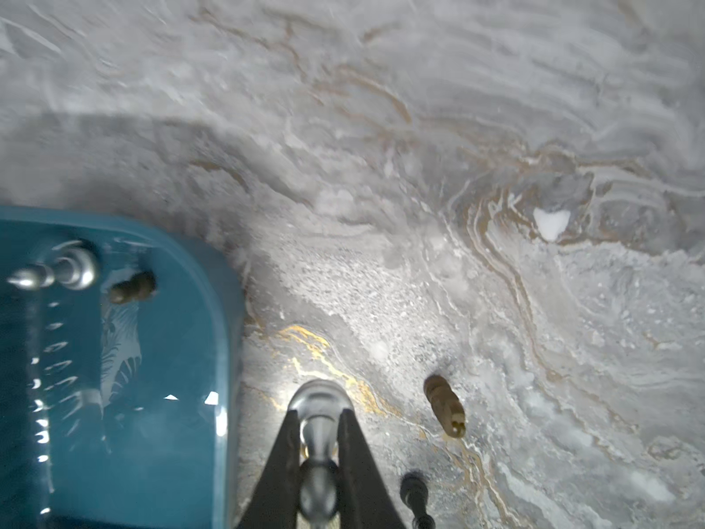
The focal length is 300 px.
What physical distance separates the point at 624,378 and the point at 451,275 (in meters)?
0.130

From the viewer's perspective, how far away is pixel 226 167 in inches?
6.80

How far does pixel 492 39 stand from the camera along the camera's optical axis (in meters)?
0.178

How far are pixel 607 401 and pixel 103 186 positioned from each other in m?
0.346

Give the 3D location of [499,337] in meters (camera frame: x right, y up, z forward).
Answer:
(0.092, -0.043, 0.200)

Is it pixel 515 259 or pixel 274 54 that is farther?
pixel 515 259

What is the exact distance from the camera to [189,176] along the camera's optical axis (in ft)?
0.562

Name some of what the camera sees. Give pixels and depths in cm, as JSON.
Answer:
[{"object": "bench", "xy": [508, 137], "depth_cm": 18.5}]

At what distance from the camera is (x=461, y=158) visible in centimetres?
18.4

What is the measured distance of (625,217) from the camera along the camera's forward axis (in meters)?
0.198

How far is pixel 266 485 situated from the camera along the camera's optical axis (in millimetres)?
65

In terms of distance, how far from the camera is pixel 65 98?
6.26 inches

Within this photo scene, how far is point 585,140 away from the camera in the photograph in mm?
190

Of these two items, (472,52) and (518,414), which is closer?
(472,52)

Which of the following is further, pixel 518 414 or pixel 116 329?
pixel 518 414

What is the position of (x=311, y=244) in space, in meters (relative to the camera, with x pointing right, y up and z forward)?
(-0.027, 0.012, 0.183)

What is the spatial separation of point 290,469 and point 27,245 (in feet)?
0.707

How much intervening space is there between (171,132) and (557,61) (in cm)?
23.1
